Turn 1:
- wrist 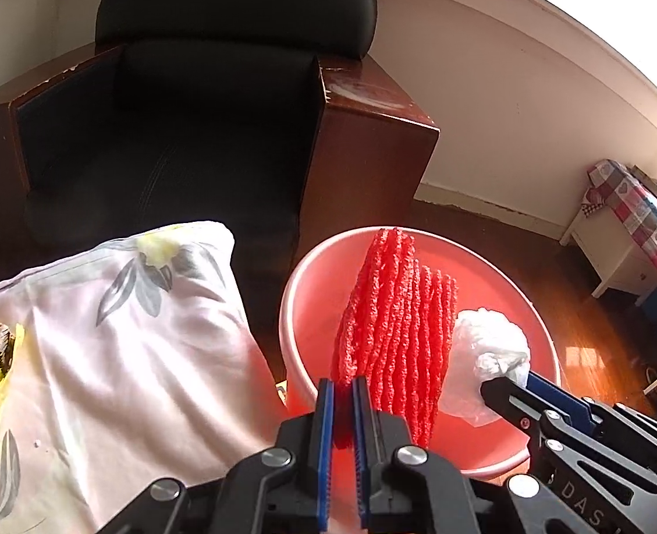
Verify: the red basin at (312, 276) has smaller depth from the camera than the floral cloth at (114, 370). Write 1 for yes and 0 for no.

0

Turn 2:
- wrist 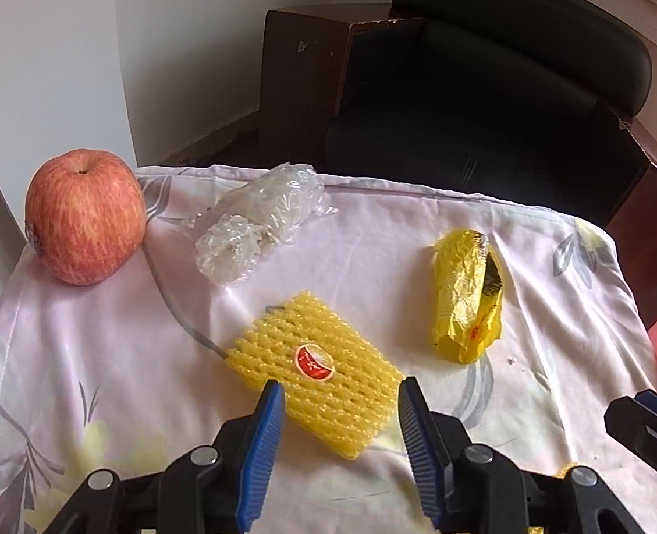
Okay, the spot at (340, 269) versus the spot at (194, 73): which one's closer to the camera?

Pretty sure it's the spot at (340, 269).

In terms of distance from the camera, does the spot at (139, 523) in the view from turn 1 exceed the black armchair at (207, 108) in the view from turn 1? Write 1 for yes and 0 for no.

0

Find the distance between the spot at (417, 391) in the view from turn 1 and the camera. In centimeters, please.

Looks like 12.8 cm.

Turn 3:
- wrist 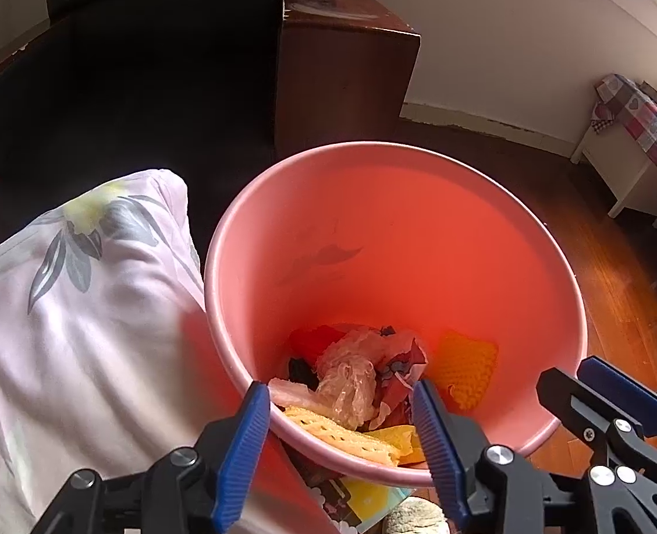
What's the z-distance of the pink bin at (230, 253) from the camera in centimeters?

19.1 cm.

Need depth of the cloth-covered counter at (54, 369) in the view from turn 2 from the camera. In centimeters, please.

15.2 cm from the camera.

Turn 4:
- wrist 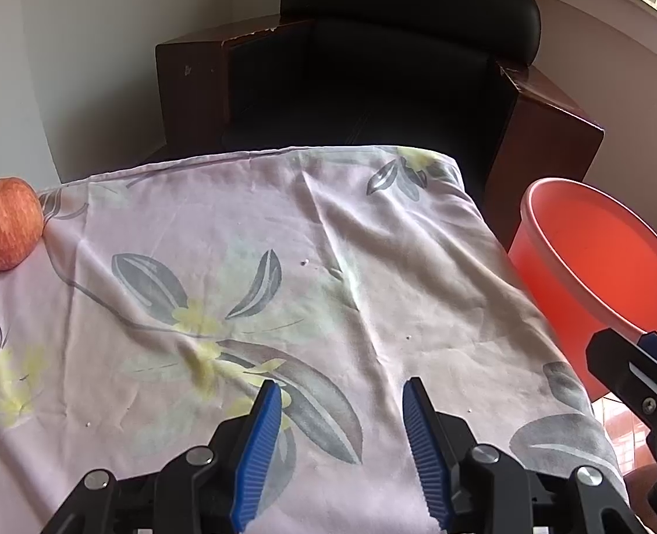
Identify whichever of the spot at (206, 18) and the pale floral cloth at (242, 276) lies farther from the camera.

I think the spot at (206, 18).

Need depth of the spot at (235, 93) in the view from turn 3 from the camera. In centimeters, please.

The spot at (235, 93) in the view from turn 3 sits about 60.5 cm away.

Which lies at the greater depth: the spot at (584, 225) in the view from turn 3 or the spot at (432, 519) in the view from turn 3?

The spot at (584, 225) in the view from turn 3 is more distant.

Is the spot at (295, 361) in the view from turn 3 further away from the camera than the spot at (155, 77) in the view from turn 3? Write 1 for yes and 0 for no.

0

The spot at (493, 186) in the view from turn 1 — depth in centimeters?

140.7 cm or so.

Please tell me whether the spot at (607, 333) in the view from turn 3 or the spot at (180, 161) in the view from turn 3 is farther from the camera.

I think the spot at (607, 333) in the view from turn 3.

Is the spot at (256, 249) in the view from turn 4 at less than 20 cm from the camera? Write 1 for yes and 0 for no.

0

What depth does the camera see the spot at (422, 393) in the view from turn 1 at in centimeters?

Its depth is about 12.9 cm.

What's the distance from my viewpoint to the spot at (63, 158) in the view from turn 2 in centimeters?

Roughly 16.4 cm from the viewpoint.

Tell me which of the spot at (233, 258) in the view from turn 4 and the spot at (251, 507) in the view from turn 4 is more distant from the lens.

The spot at (233, 258) in the view from turn 4 is more distant.

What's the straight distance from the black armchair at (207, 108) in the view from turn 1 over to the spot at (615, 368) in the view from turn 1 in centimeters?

About 160.3 cm, straight-line.

